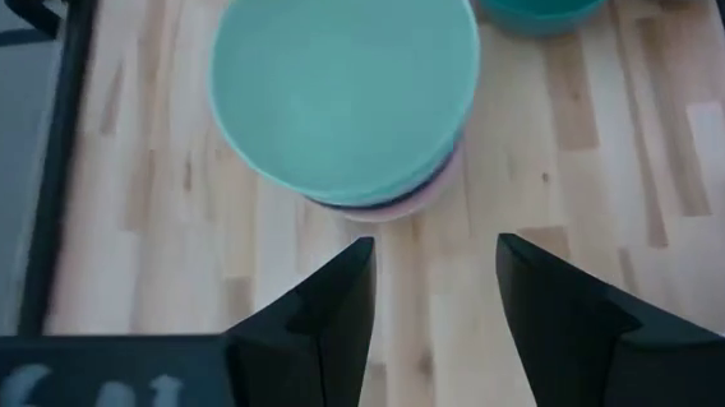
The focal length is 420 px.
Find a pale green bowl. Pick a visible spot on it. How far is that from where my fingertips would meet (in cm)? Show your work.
Where the fingertips would meet: pixel (434, 253), depth ≈ 11.0 cm
Pale green bowl: pixel (345, 64), depth ≈ 25.6 cm
Ahead = object depth - fingertip depth = 25.6 - 11.0 = 14.6 cm
Right of the fingertips ≈ -4.1 cm
Down from the fingertips ≈ -9.2 cm
Straight-line distance = √(ahead² + right² + down²) = √(14.6² + (-4.1)² + (-9.2)²) = 17.7 cm
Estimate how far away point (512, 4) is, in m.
0.447
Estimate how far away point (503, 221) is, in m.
0.401
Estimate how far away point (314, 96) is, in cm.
25.4
